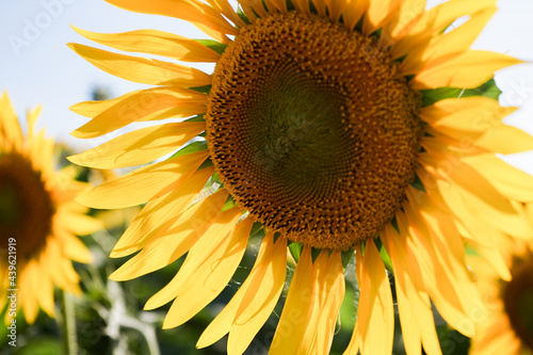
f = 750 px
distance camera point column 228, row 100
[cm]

42.9

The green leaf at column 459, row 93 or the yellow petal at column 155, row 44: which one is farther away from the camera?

yellow petal

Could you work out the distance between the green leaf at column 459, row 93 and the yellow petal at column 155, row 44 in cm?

17.9

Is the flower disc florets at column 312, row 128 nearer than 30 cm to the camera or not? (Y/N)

N

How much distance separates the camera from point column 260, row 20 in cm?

41.8

